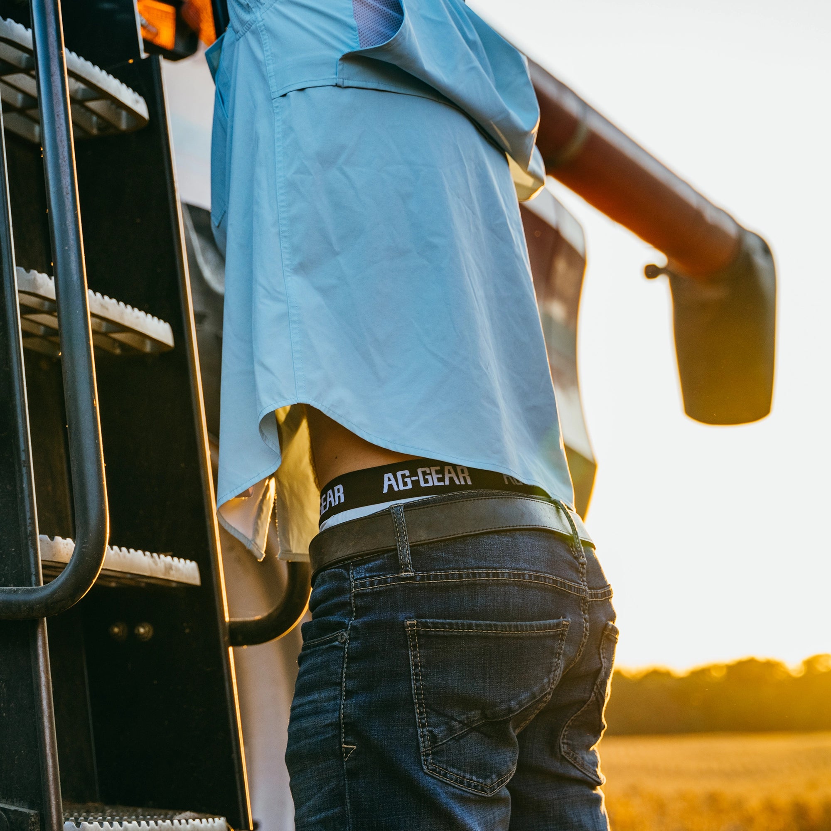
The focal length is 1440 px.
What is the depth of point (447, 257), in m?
1.41
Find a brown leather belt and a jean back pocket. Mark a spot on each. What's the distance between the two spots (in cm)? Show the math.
Brown leather belt: pixel (441, 525), depth ≈ 133.5 cm
Jean back pocket: pixel (479, 693), depth ≈ 132.3 cm
Difference across the image ≈ 15.7 cm
Depth difference = 133.5 − 132.3 = 1.2 cm
Distance = √(difference across the image² + depth difference²) = √(15.7² + 1.2²) = 15.7 cm
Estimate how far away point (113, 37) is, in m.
1.75
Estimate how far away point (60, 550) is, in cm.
140.3
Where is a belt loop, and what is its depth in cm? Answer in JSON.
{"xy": [401, 540], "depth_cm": 132.8}
